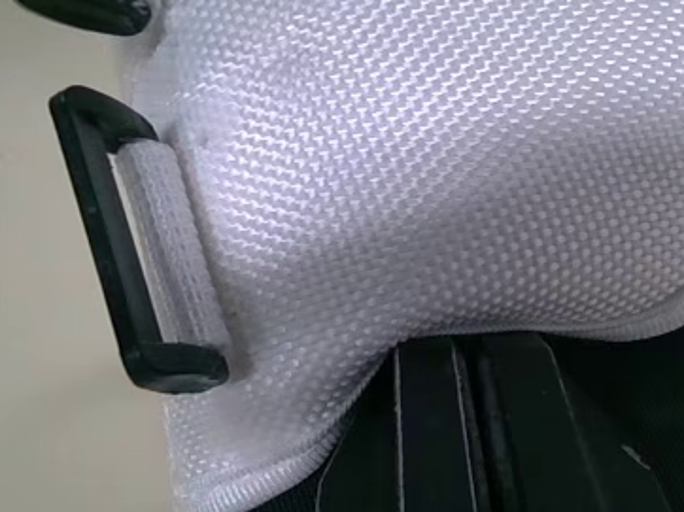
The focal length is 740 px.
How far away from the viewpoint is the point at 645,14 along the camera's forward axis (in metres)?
0.085

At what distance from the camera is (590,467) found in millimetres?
62

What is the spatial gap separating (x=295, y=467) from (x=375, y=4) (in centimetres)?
5.3

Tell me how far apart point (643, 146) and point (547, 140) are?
0.039 feet

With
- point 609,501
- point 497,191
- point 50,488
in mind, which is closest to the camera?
point 609,501

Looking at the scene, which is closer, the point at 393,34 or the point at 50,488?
the point at 393,34

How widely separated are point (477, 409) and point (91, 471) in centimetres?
6.2

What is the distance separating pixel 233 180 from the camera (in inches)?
3.26

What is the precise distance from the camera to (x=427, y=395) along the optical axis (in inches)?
2.77

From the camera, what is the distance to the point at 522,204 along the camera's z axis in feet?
0.262

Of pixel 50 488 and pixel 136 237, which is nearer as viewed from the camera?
pixel 136 237

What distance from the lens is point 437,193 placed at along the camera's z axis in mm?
79

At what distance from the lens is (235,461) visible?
0.083 meters

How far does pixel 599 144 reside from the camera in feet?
0.266

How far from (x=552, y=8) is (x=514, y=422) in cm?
4.8

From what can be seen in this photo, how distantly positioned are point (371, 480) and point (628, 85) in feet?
0.173

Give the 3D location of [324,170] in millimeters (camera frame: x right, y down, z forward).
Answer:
(-2, -9, 80)

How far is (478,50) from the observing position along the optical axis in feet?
0.270

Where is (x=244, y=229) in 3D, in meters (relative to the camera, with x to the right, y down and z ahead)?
(-0.011, -0.003, 0.081)

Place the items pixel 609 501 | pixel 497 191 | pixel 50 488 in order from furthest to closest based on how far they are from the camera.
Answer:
pixel 50 488 → pixel 497 191 → pixel 609 501

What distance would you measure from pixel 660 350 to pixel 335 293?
0.045m

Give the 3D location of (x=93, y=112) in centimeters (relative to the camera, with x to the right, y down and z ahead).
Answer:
(-2.5, -1.4, 7.6)

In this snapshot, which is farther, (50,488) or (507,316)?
(50,488)
